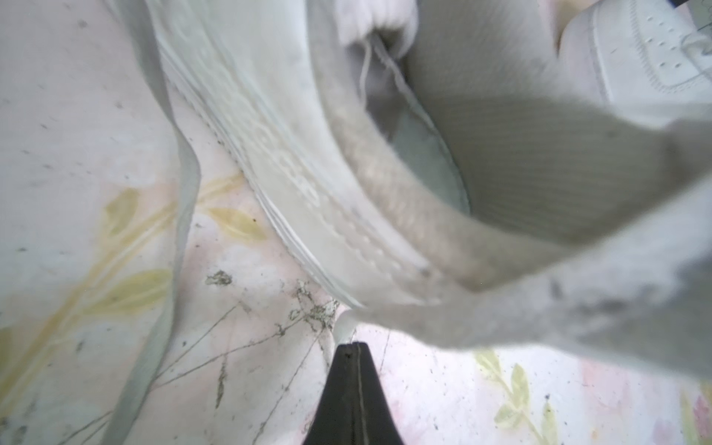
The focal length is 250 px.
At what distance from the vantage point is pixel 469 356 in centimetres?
14.5

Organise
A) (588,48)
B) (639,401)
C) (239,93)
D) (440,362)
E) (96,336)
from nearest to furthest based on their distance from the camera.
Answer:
(239,93) → (96,336) → (440,362) → (639,401) → (588,48)

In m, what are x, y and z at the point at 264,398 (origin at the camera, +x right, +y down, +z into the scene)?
(-0.037, 0.073, 0.107)

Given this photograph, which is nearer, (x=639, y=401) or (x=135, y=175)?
(x=135, y=175)

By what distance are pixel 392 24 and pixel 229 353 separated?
0.127 meters

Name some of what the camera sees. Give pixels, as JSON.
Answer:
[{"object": "lace", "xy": [183, 223]}]

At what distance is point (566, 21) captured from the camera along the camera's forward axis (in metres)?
0.239

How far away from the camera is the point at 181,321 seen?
10.1 cm

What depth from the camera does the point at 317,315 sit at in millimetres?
119

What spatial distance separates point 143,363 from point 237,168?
0.081m

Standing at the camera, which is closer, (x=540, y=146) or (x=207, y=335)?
(x=540, y=146)

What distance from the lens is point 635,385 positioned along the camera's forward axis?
0.630 feet

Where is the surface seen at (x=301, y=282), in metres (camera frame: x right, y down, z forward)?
(-0.024, 0.029, 0.119)

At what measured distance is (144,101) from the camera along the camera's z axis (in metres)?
0.108

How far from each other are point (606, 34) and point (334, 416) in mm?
312

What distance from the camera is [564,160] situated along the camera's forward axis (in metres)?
0.060

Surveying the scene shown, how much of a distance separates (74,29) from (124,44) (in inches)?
0.67

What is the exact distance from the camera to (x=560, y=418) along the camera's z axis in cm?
16.2
